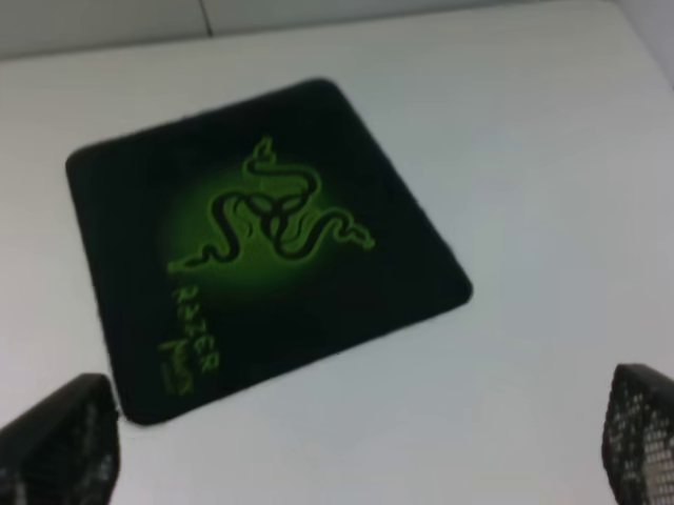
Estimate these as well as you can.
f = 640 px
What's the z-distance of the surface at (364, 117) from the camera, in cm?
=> 56.6
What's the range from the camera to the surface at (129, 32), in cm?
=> 63.1
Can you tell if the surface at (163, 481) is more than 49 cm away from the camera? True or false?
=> false
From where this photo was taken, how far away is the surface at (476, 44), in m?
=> 0.618
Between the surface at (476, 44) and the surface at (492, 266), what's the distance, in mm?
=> 261
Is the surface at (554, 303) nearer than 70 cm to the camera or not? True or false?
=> true
